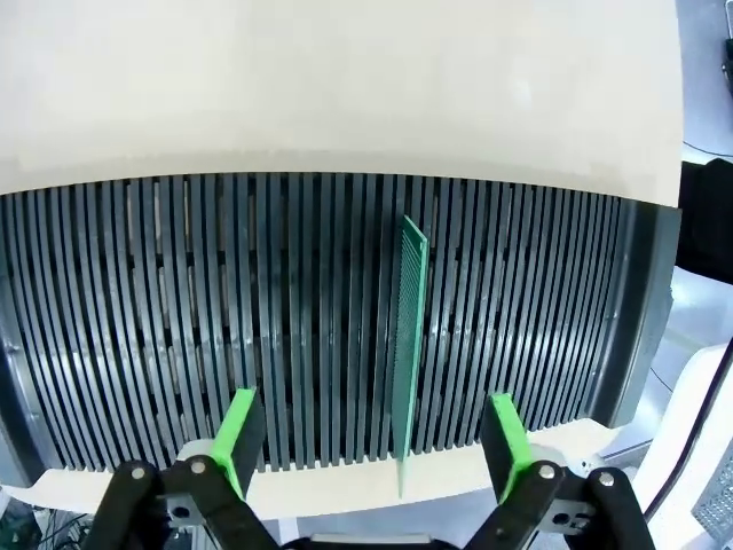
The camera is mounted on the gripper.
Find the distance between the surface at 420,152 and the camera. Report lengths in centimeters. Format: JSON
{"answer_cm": 22.8}
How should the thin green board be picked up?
Grip it gently by its edges and lift it straight out along the slot so it doesn't bend or scrape.
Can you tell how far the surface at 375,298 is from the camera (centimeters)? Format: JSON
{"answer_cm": 22.4}
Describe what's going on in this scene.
A gripper with two dark fingers and bright green pads is over a dark slotted rack on a pale tabletop. A single thin green board stands upright in the rack, and most of the other slots look empty. Some cables and other equipment can be seen around the edges of the table.
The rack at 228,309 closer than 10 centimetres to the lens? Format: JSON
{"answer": false}
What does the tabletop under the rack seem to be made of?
It looks like pale wood or a wood-like laminate.
